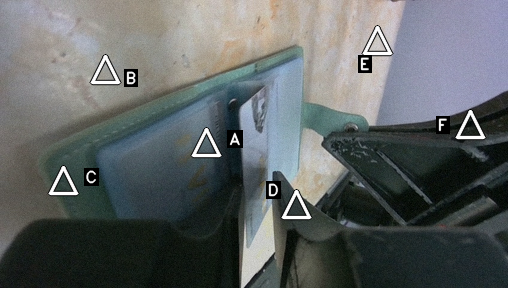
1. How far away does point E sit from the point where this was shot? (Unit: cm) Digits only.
39.7
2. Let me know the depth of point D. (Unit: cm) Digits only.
9.3
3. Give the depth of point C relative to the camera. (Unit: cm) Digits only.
7.2
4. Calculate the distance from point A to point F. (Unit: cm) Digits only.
16.6
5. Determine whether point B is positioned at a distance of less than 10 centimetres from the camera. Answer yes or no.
yes
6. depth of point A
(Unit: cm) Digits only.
11.3
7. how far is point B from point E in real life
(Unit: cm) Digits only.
41.6
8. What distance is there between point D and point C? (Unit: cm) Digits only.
7.3
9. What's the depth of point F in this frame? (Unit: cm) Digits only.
16.4
